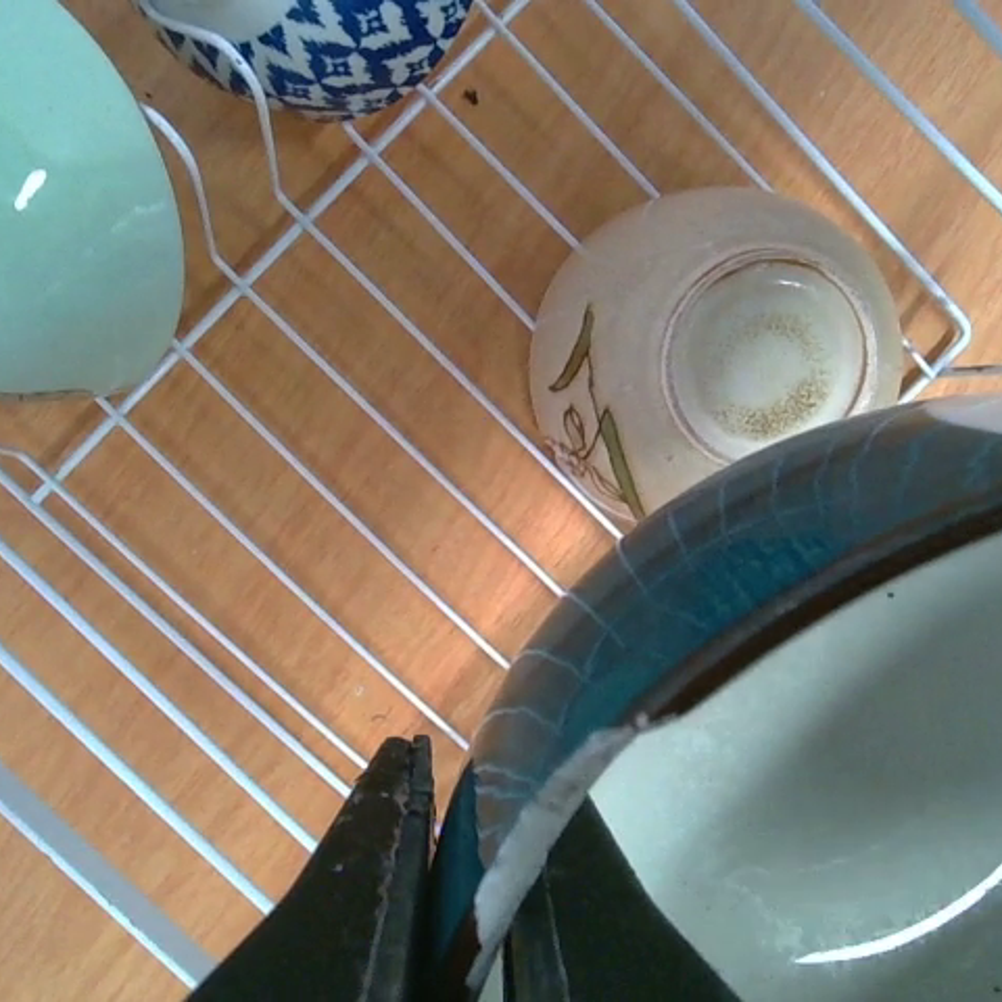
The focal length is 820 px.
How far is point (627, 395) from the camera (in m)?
0.229
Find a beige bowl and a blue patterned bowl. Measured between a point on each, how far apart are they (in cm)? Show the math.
Beige bowl: pixel (717, 322), depth ≈ 21.6 cm
Blue patterned bowl: pixel (890, 813), depth ≈ 11.9 cm
Difference in the image plane ≈ 9.3 cm
Depth difference = 21.6 − 11.9 = 9.7 cm
Total distance = √(difference in the image plane² + depth difference²) = √(9.3² + 9.7²) = 13.4 cm
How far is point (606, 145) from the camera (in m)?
0.285
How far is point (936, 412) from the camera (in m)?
0.077
